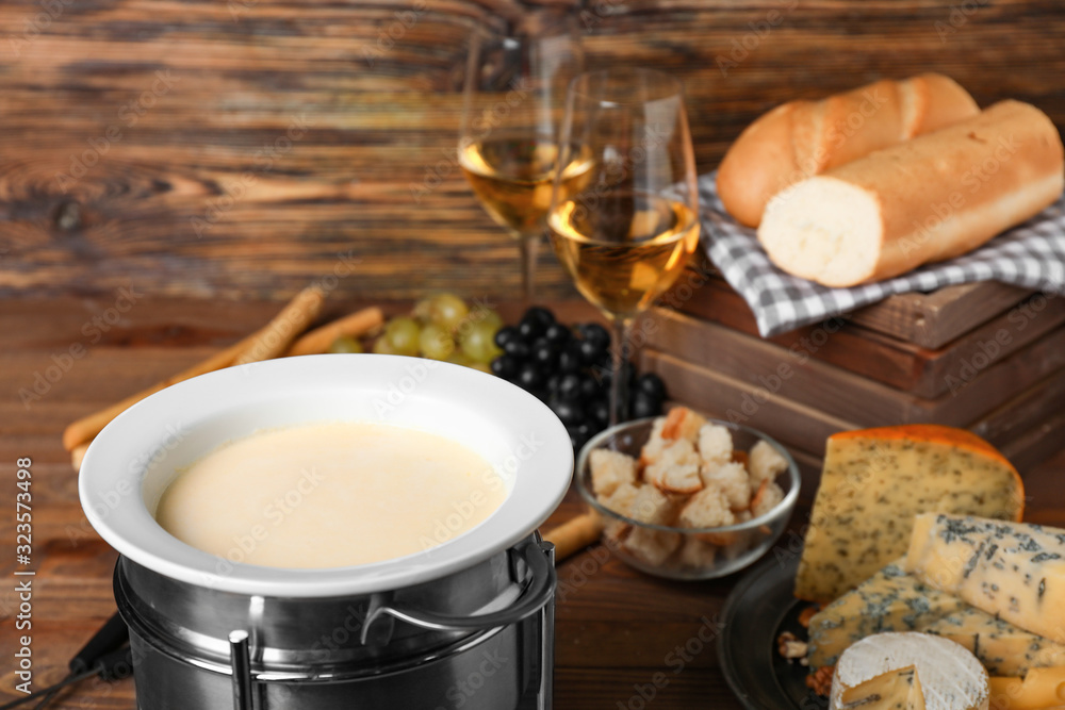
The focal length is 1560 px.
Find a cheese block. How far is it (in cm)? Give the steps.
Location: (895, 497)
Edges: (803, 548), (990, 446)
Span in the image = √((990 - 803)² + (548 - 446)²) = 213 px
Real span ≈ 10.7 cm
Distance from the camera = focal length · real span / span in the image = 1560 · 10.7 / 213 = 78.4 cm
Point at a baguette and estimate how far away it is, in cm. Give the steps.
Location: (831, 135)
Edges: (718, 182), (959, 86)
Span in the image = √((959 - 718)² + (182 - 86)²) = 259 px
Real span ≈ 15.3 cm
Distance from the camera = focal length · real span / span in the image = 1560 · 15.3 / 259 = 92.2 cm
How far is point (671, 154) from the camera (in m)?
0.831
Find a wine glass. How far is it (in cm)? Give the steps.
Location: (624, 199)
Edges: (615, 423), (627, 68)
Span in the image = √((627 - 615)² + (423 - 68)²) = 355 px
Real span ≈ 19.0 cm
Distance from the camera = focal length · real span / span in the image = 1560 · 19.0 / 355 = 83.5 cm
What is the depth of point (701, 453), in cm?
82.8
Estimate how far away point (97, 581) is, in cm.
80.2
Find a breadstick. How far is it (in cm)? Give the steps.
Location: (201, 367)
Edges: (63, 442), (321, 301)
Span in the image = √((321 - 63)² + (442 - 301)²) = 294 px
Real span ≈ 17.0 cm
Distance from the camera = focal length · real span / span in the image = 1560 · 17.0 / 294 = 90.2 cm
